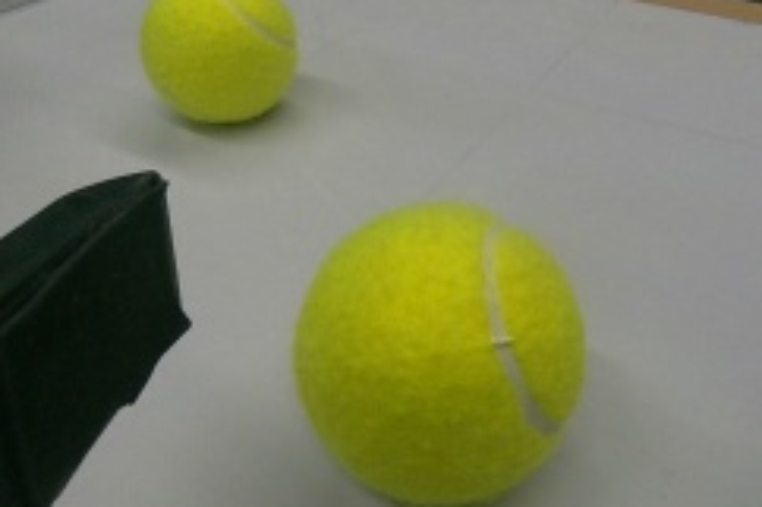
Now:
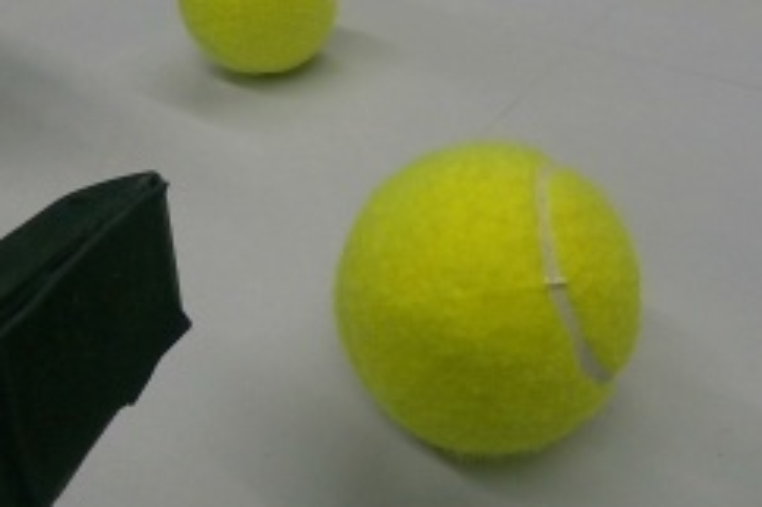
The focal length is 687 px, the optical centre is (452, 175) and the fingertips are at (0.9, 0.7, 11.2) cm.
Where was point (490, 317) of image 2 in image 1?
[439, 376]
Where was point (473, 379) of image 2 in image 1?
[425, 436]
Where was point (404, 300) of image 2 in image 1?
[359, 361]
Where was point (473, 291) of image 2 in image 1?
[424, 351]
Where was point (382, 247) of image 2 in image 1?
[338, 309]
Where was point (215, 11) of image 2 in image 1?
[177, 63]
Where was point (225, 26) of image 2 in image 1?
[186, 78]
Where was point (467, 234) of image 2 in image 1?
[418, 297]
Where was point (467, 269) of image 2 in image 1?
[418, 330]
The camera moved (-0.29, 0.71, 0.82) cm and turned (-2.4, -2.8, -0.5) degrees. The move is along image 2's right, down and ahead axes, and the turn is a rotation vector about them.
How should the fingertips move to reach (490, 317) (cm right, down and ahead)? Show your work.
Same point in image 1: (439, 376)
Lens distortion: small
With the camera's turn undone = (439, 376) rotated by (2.4, 2.8, 0.5) degrees = (471, 345)
Disparity in y = 345 - 317 = 28 px
Pixels from centre = 345 - 175 = 170 px
Depth = (focal length × move down - pixels from centre × move ahead) / disparity = (687 × 0.71 - 170 × 0.82) / 28 = (487.77 - 139.4) / 28 = 348.37 / 28 = 12.4 cm
Right of the camera = (x - centre x) × depth / focal length = (490 - 452) × 12.4 / 687 = 0.7 cm
Down from the camera = (y - centre y) × depth / focal length = (317 - 175) × 12.4 / 687 = 2.6 cm
Offset = (right, down, depth) - fingertips = (0.7, 2.6, 12.4) - (0.9, 0.7, 11.2) = (-0.2, 1.9, 1.2) cm
Between the fingers? no
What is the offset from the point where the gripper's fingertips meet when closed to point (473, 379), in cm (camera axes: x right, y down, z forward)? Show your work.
Same point in image 1: (425, 436)
Lens distortion: small
With the camera's turn undone = (425, 436) rotated by (2.4, 2.8, 0.5) degrees = (457, 403)
Disparity in y = 403 - 379 = 24 px
Pixels from centre = 403 - 175 = 228 px
Depth = (focal length × move down - pixels from centre × move ahead) / disparity = (687 × 0.71 - 228 × 0.82) / 24 = (487.77 - 186.96) / 24 = 300.81 / 24 = 12.5 cm
Right of the camera = (x - centre x) × depth / focal length = (473 - 452) × 12.5 / 687 = 0.4 cm
Down from the camera = (y - centre y) × depth / focal length = (379 - 175) × 12.5 / 687 = 3.7 cm
Offset = (right, down, depth) - fingertips = (0.4, 3.7, 12.5) - (0.9, 0.7, 11.2) = (-0.5, 3.0, 1.3) cm
Between the fingers? no
